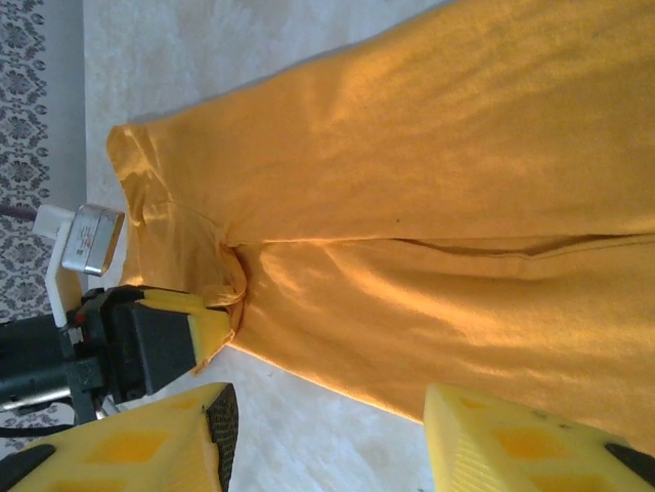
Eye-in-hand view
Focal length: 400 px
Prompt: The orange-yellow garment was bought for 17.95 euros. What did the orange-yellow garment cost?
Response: 17.95 euros

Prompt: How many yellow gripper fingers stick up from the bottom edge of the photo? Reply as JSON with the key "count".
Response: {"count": 2}

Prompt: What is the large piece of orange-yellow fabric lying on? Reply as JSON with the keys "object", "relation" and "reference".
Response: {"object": "orange-yellow fabric", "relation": "on", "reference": "pale, light-coloured surface"}

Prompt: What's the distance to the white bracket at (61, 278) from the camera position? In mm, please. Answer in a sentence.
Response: The white bracket at (61, 278) sits about 249 mm away.

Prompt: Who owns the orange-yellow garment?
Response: Can't tell from the photo.

